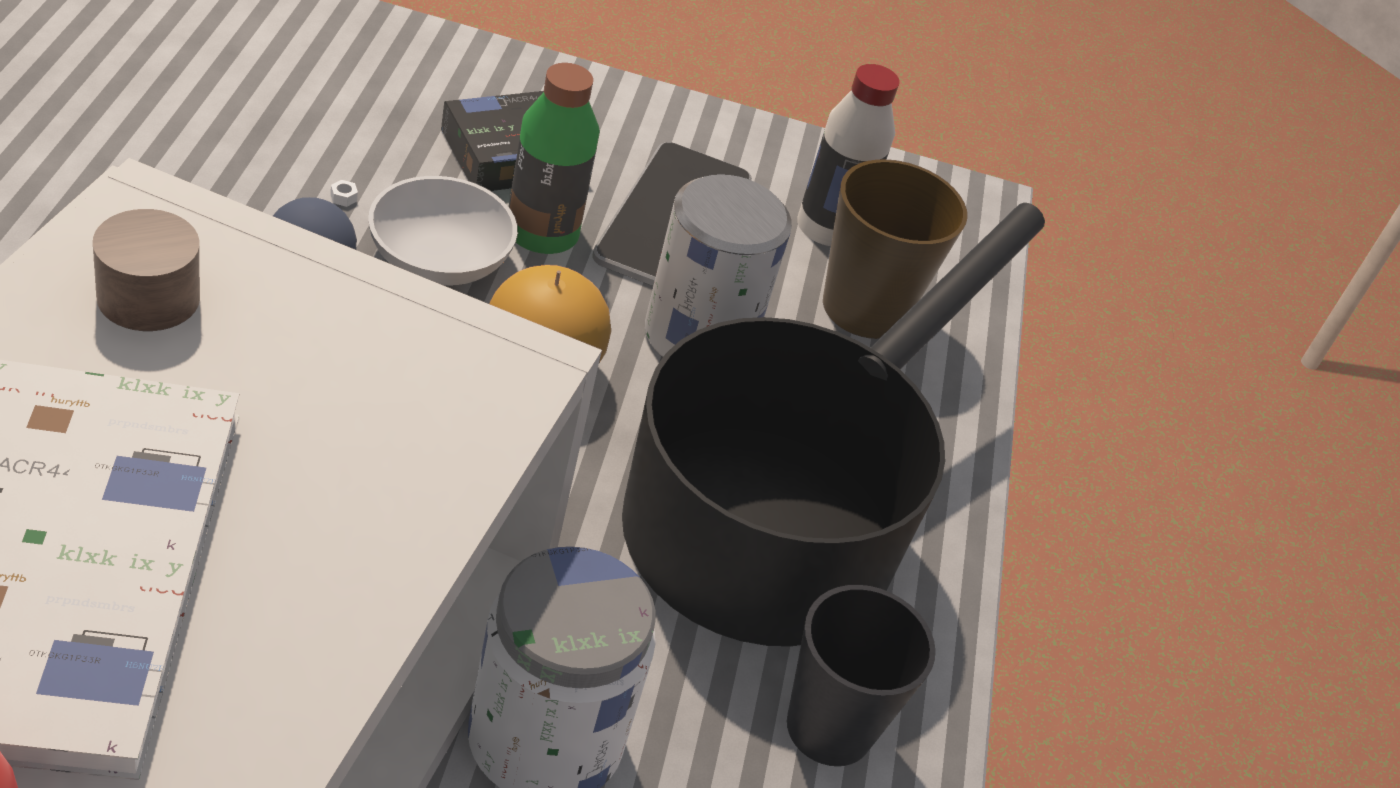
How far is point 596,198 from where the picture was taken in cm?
118.2

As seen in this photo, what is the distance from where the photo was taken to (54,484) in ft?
2.238

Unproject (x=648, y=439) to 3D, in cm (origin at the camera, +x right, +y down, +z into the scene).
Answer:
(-2.8, 2.5, 90.7)

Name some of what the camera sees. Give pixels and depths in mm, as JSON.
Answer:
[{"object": "bottle", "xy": [849, 146], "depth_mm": 1137}, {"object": "cup", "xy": [879, 260], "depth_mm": 1077}]

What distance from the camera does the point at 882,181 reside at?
1125 millimetres

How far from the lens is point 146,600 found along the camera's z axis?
65.2 cm

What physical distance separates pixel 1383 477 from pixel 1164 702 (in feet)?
2.125

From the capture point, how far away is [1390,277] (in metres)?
2.905

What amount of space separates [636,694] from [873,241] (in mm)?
387

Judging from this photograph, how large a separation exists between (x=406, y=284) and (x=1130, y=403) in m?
1.882

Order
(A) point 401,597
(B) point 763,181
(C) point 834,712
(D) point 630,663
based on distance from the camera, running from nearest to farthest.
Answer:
(A) point 401,597, (D) point 630,663, (C) point 834,712, (B) point 763,181

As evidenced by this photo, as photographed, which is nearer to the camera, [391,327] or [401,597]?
[401,597]

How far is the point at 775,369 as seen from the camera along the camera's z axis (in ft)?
3.317

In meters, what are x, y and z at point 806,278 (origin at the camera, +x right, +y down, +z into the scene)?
(0.074, -0.080, 1.167)

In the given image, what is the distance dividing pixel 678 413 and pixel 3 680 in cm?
46.8

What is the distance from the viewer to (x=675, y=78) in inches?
113.77

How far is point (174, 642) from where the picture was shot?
2.158 ft

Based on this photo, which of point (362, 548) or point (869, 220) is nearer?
point (362, 548)
